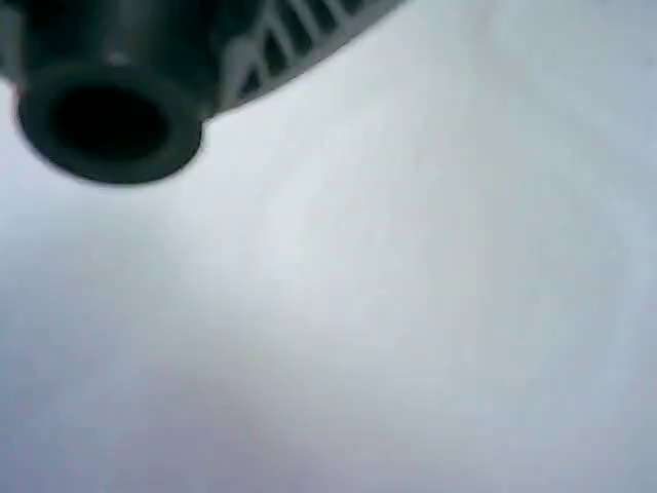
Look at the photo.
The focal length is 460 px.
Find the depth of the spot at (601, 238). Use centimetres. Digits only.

16.4

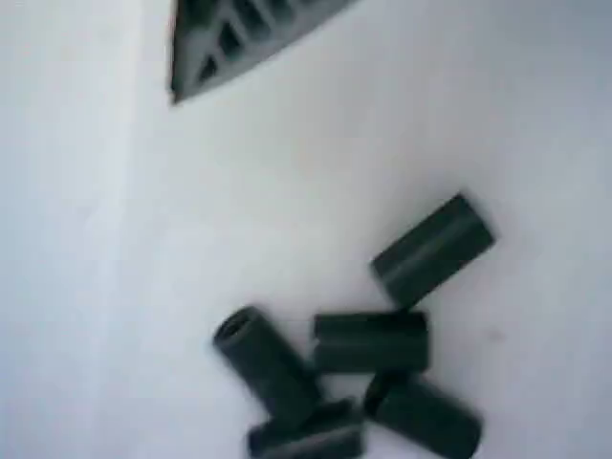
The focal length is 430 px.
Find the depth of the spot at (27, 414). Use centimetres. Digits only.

23.7

